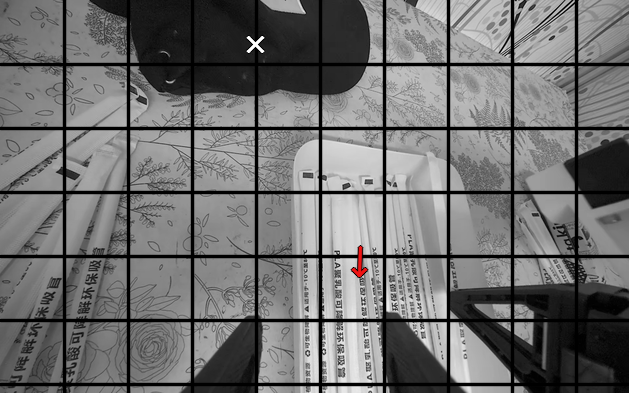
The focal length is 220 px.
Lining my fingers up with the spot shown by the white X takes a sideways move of 52 millimetres to the left.
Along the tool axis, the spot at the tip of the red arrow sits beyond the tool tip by 83 millimetres.
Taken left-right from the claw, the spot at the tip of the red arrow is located 37 millimetres to the right.
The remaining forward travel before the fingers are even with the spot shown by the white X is 155 millimetres.
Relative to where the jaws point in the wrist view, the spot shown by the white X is 111 millimetres up.
